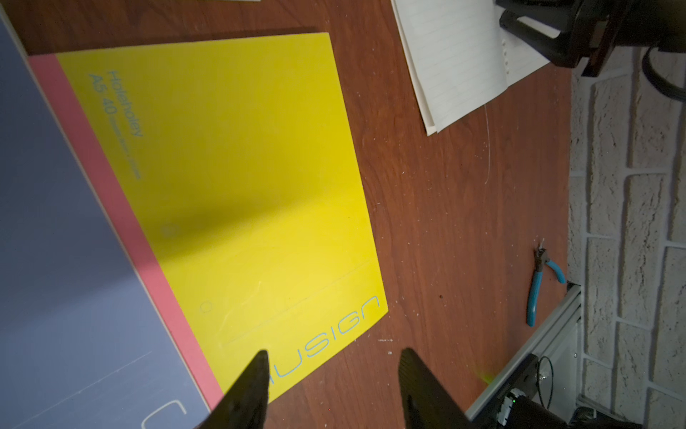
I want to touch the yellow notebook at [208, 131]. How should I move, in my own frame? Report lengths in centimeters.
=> left 7.4 / up 6.8 / forward 8.0
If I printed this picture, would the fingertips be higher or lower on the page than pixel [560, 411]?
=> higher
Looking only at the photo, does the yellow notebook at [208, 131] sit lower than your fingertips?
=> no
